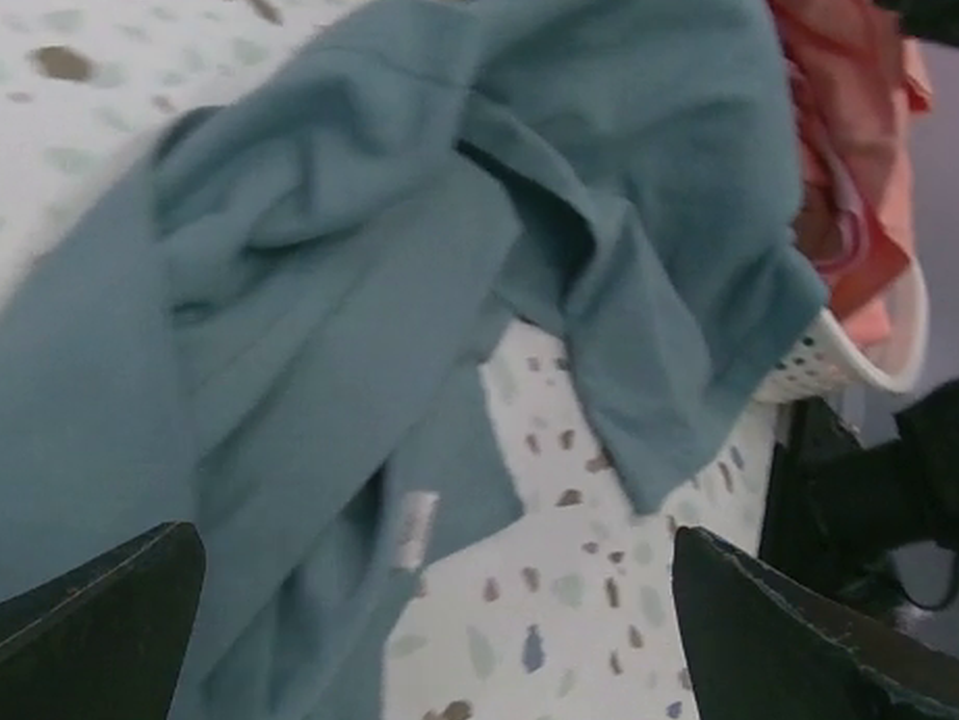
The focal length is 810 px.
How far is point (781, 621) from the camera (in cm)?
9.8
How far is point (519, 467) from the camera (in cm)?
36.7
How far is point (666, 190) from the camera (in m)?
0.409
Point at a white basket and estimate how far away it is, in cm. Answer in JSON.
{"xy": [824, 361], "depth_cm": 46.5}
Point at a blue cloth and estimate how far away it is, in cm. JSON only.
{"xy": [242, 354], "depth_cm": 25.2}
